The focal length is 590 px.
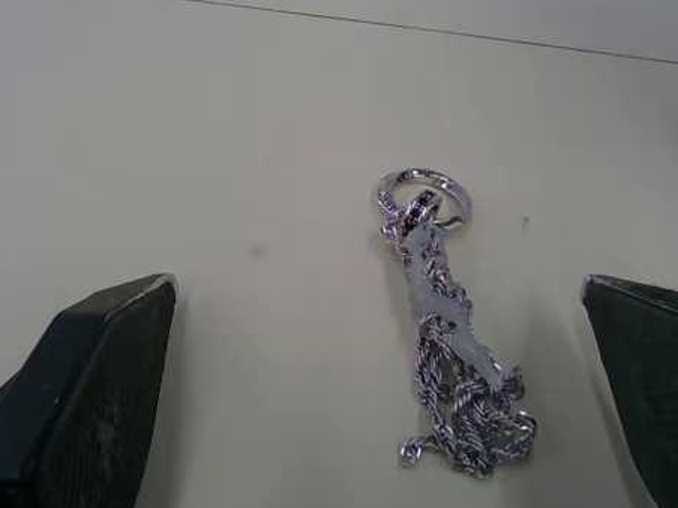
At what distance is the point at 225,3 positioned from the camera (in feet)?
0.593

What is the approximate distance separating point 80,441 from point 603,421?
0.082m

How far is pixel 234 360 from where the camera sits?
0.102m

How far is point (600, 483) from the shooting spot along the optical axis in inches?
3.72

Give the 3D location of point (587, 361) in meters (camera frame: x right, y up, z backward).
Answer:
(0.045, -0.019, -0.108)

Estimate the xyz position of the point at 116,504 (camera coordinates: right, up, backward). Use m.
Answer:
(-0.028, -0.031, -0.074)

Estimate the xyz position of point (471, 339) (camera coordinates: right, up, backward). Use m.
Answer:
(0.023, -0.015, -0.106)

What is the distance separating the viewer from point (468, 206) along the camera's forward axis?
0.129 m

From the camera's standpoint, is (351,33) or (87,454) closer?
(87,454)

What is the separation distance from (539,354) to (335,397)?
0.125ft

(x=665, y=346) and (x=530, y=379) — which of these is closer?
(x=665, y=346)

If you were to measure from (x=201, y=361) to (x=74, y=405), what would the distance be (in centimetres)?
4.0

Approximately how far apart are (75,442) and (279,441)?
0.127 ft

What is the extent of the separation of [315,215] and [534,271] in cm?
4.6

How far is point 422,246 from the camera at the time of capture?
118mm

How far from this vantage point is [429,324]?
4.27 inches

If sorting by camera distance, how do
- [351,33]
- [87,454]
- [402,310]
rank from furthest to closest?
[351,33] > [402,310] > [87,454]

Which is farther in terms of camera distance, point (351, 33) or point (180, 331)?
point (351, 33)

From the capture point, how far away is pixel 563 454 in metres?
0.097

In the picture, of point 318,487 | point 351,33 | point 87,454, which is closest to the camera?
point 87,454

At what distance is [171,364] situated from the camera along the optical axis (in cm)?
10.1

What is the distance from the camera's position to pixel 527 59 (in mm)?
176
